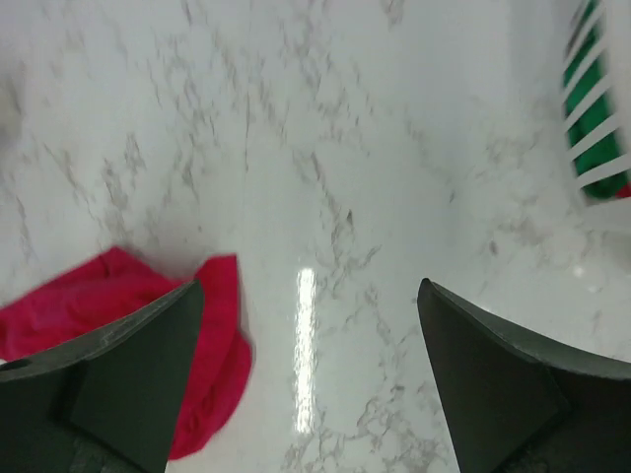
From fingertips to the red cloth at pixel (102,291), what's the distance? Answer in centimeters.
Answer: I estimate 32.8 cm.
